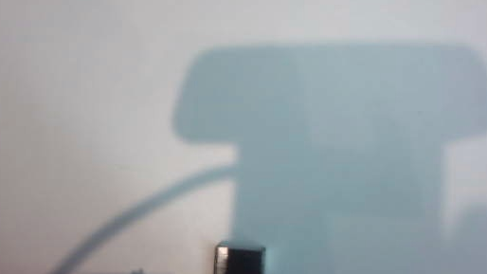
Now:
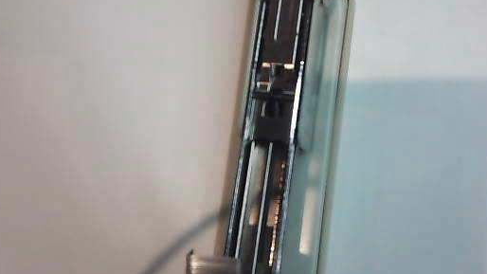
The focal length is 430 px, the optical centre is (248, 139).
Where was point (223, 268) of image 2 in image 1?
moved
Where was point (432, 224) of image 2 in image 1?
[47, 12]
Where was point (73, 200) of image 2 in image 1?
out of view
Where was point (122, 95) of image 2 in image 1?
out of view
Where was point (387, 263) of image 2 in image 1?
[8, 66]
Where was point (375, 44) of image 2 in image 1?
out of view
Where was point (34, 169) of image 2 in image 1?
out of view
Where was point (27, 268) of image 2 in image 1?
out of view
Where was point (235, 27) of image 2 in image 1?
out of view
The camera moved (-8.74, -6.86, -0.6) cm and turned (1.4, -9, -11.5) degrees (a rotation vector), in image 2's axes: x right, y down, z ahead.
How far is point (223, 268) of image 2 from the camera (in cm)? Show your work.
Same point in image 1: it moved, so can't triangulate
Depth: about 10.1 cm
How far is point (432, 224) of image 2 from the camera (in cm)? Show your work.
Same point in image 1: (47, 12)
Lens distortion: small
Corrected for the turn = (47, 12) rotated by (-1.4, 9, 11.5) degrees = (151, 1)
Shift in x = 151 - 432 = -281 px
Pixels from centre = 151 - 248 = -97 px
Depth = (focal length * move right - pixels from centre * move ahead) / shift = (430 * (-8.74) - (-97) * (-0.6)) / (-281) = (-3758.2 - 58.2) / (-281) = -3816.4 / (-281) = 13.6 cm
